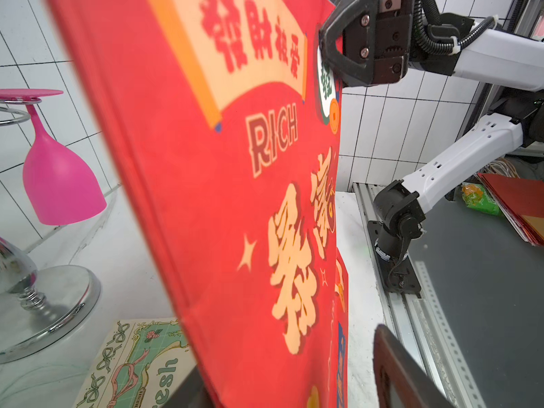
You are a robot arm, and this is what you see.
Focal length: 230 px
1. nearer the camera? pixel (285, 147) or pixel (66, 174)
pixel (285, 147)
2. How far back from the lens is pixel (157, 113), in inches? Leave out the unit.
1.6
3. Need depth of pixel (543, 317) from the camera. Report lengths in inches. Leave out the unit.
13.7
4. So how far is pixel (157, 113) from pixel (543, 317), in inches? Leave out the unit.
24.3
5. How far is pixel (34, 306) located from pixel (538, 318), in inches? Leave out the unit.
32.2
